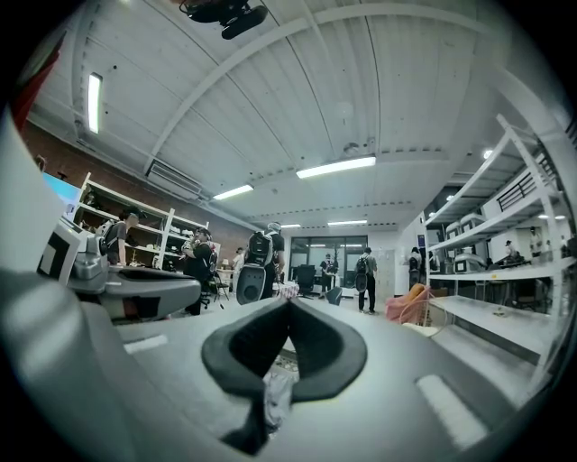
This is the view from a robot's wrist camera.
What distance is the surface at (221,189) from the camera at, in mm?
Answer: about 3371 mm
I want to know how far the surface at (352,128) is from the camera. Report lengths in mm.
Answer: about 1524 mm
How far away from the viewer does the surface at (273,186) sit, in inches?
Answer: about 122.9 in
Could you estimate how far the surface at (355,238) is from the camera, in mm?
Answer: about 5085 mm
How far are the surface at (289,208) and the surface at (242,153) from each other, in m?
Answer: about 2.324 m
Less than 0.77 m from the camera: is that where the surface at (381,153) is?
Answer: no
